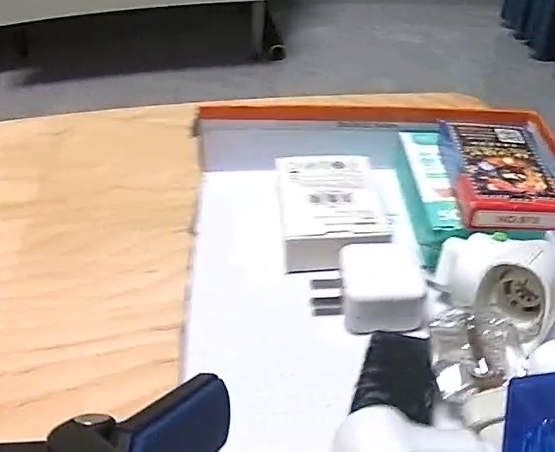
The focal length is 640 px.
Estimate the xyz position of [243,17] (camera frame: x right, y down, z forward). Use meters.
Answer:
(-0.110, -0.555, 1.672)

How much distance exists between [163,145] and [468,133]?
0.216 meters

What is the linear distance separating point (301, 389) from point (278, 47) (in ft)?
4.220

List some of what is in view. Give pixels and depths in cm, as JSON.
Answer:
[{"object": "white lamp socket", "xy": [516, 287], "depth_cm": 29.2}, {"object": "red card box", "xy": [509, 175], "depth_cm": 34.7}, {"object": "white carton", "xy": [333, 210], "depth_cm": 35.1}, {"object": "white charger", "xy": [379, 287], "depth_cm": 30.4}, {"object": "teal box", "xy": [428, 180], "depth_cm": 37.1}]

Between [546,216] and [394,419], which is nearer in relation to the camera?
[394,419]

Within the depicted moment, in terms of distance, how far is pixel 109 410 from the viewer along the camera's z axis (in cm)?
28.3

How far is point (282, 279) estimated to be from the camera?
34.7 centimetres

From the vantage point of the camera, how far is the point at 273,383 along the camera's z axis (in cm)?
29.3

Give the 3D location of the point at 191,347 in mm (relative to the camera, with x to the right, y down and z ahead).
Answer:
(-44, 59, 312)

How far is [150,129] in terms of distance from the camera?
479 mm

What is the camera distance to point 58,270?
0.357m

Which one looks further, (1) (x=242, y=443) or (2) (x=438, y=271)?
(2) (x=438, y=271)

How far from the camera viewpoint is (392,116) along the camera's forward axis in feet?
1.347

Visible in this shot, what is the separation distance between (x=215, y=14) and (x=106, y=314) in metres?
1.493

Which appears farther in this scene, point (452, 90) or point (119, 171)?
point (452, 90)

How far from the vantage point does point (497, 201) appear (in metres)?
0.329

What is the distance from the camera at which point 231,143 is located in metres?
0.417

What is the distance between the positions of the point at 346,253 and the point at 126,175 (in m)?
0.182
